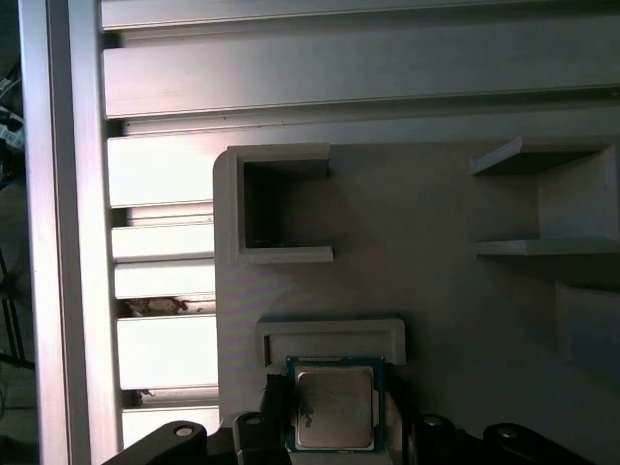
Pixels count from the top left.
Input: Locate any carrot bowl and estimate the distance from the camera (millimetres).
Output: I can't spot any carrot bowl.
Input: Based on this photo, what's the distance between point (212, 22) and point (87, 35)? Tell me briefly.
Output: Somewhere around 56 mm.
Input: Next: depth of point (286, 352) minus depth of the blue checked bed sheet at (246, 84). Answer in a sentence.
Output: I don't see any blue checked bed sheet in this image.
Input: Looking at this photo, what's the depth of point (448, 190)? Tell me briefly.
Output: 163 mm from the camera.
